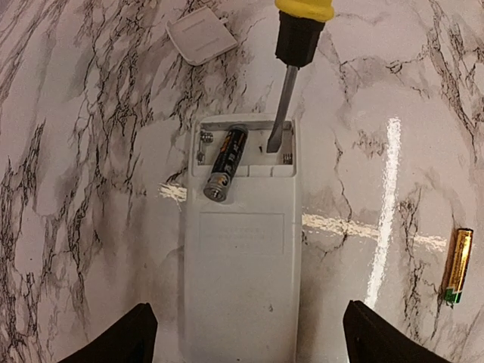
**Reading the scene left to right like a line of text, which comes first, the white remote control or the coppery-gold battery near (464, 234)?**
the white remote control

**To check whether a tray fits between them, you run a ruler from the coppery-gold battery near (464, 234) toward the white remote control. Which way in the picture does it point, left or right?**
left

